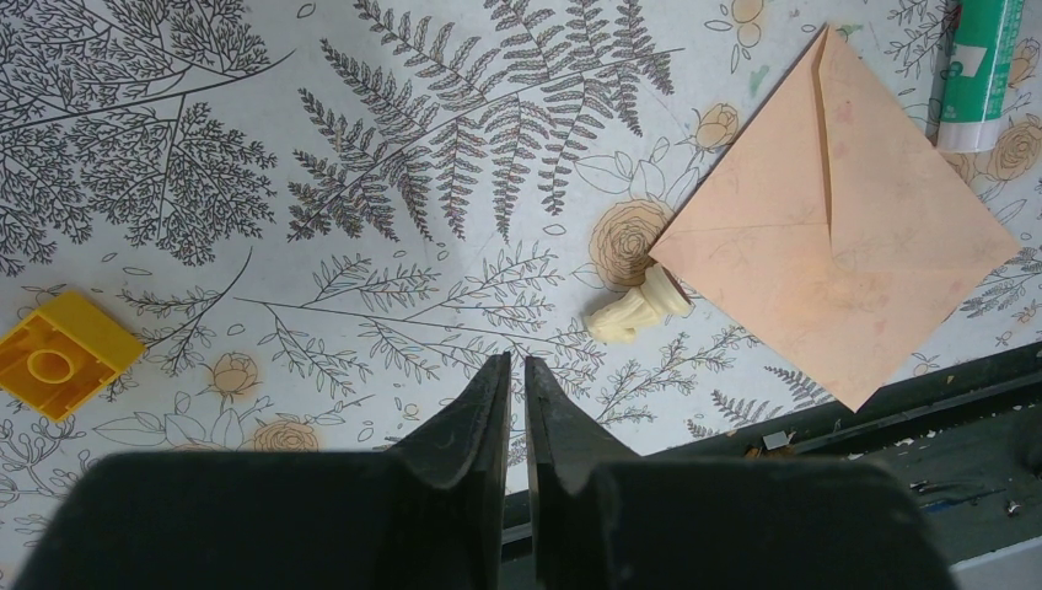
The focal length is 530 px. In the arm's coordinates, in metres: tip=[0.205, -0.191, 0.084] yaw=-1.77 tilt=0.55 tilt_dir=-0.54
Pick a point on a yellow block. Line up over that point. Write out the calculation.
Yellow block: pixel (66, 350)
Spot straight below the gripper: (481, 282)
Gap right in the image ≈ -0.145 m
Gap up in the image ≈ -0.010 m
Image right, in the arm's axes = (cos(yaw), sin(yaw)) = (cos(-1.77), sin(-1.77)) = (-0.198, -0.980)
Image up, in the arm's axes = (-sin(yaw), cos(yaw)) = (0.980, -0.198)
Move = gap right * image right + gap up * image up = -0.145 * (-0.198, -0.980) + (-0.010) * (0.980, -0.198) = (0.019, 0.144) m
New position = tip + move = (0.205, -0.191) + (0.019, 0.144) = (0.224, -0.047) m
Distance to move = sqrt(0.019^2 + 0.144^2) = 0.145 m
Lined up before the move (within 0.02 m)? 0.145 >= 0.02, so no
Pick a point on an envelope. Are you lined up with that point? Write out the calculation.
Envelope: pixel (833, 239)
Spot straight below the gripper: (481, 282)
Gap right in the image ≈ 0.159 m
Gap up in the image ≈ 0.013 m
Image right, in the arm's axes = (cos(yaw), sin(yaw)) = (cos(-1.77), sin(-1.77)) = (-0.198, -0.980)
Image up, in the arm's axes = (-sin(yaw), cos(yaw)) = (0.980, -0.198)
Move = gap right * image right + gap up * image up = 0.159 * (-0.198, -0.980) + 0.013 * (0.980, -0.198) = (-0.019, -0.158) m
New position = tip + move = (0.205, -0.191) + (-0.019, -0.158) = (0.186, -0.349) m
Distance to move = sqrt((-0.019)^2 + (-0.158)^2) = 0.159 m
Lined up (within 0.02 m)? 0.159 >= 0.02, so no
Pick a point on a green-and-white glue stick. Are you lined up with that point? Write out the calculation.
Green-and-white glue stick: pixel (978, 37)
Spot straight below the gripper: (481, 282)
Gap right in the image ≈ 0.194 m
Gap up in the image ≈ 0.094 m
Image right, in the arm's axes = (cos(yaw), sin(yaw)) = (cos(-1.77), sin(-1.77)) = (-0.198, -0.980)
Image up, in the arm's axes = (-sin(yaw), cos(yaw)) = (0.980, -0.198)
Move = gap right * image right + gap up * image up = 0.194 * (-0.198, -0.980) + 0.094 * (0.980, -0.198) = (0.054, -0.209) m
New position = tip + move = (0.205, -0.191) + (0.054, -0.209) = (0.259, -0.400) m
Distance to move = sqrt(0.054^2 + (-0.209)^2) = 0.216 m
Lined up (within 0.02 m)? 0.216 >= 0.02, so no
